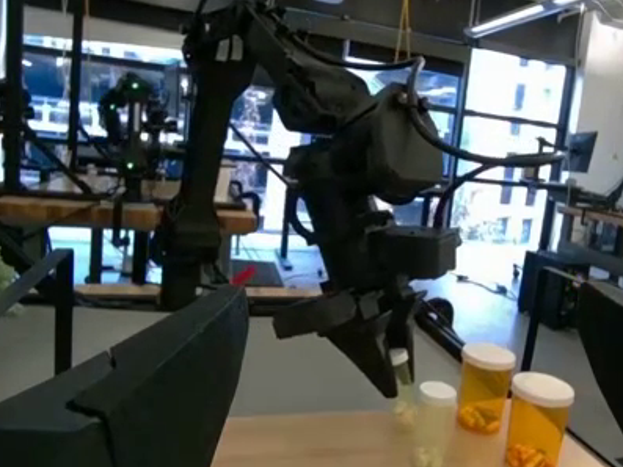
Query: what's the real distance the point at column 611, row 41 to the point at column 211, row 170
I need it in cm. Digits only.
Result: 454.7
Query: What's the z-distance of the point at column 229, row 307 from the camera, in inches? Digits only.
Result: 3.8
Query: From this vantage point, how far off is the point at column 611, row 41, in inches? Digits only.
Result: 157.2
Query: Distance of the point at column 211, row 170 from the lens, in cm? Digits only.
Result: 65.5
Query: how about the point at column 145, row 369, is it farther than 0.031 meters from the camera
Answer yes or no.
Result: yes
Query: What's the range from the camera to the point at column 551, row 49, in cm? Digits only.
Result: 425.6
